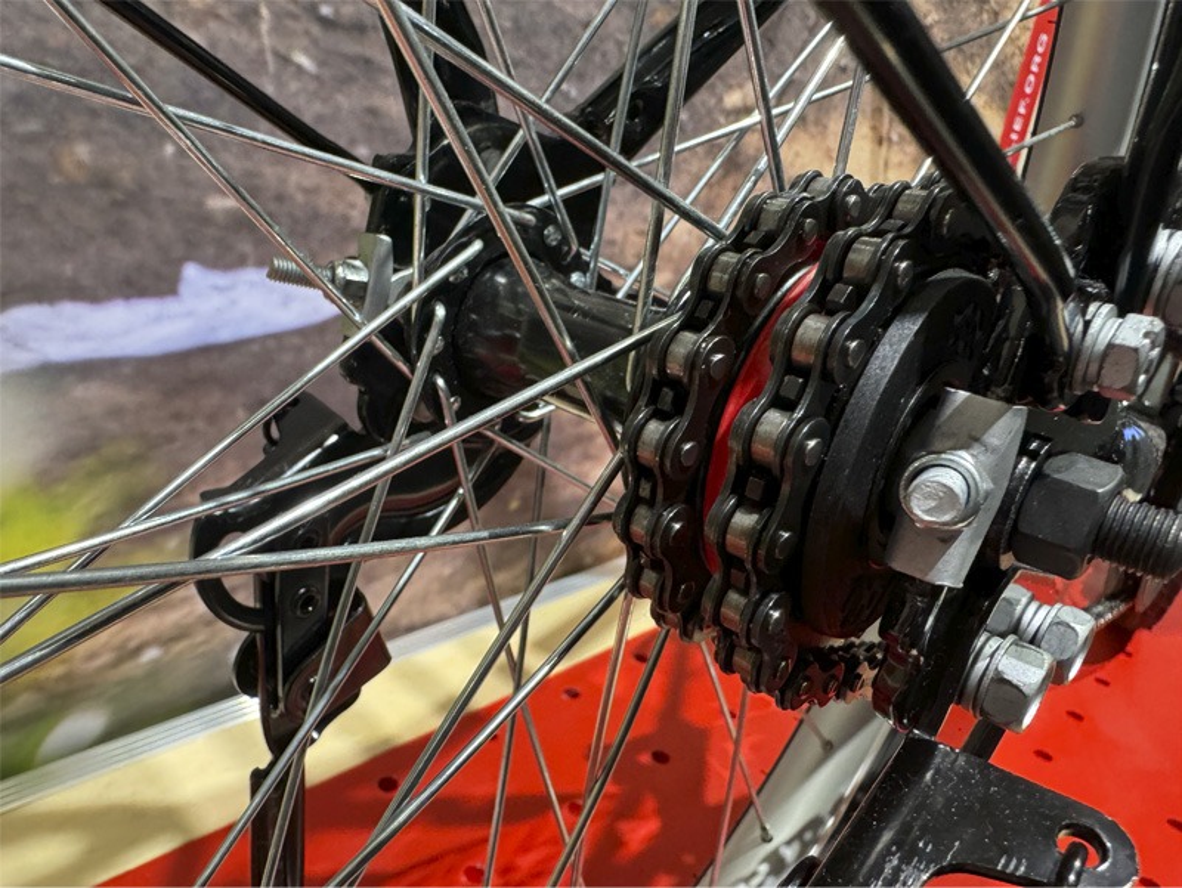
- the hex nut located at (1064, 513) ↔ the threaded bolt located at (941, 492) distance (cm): 2.3
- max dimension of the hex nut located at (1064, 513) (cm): 1.7
